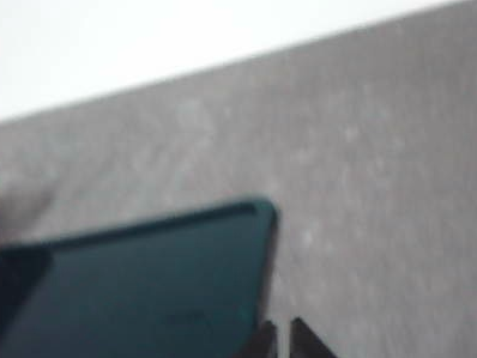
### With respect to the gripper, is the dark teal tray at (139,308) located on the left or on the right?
That's left.

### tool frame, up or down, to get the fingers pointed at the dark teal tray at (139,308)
Move down.

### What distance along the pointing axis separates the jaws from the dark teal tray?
19.7 centimeters along the approach axis.

